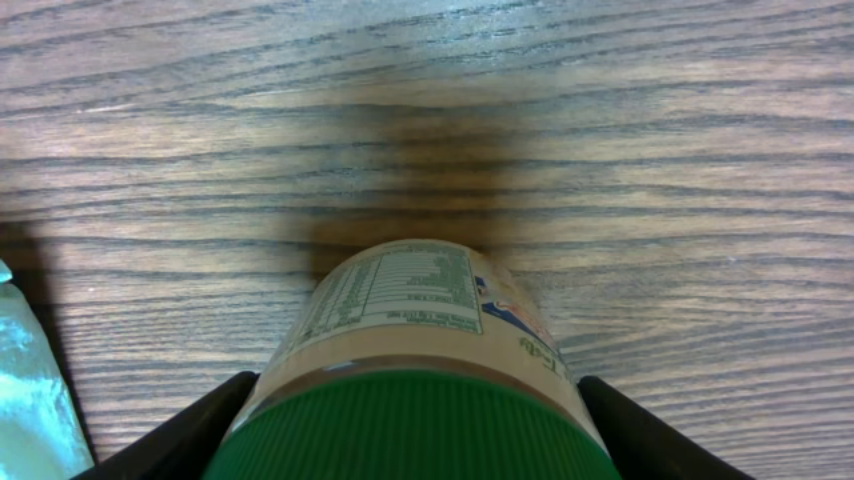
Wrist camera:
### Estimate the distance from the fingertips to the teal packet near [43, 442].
114 millimetres

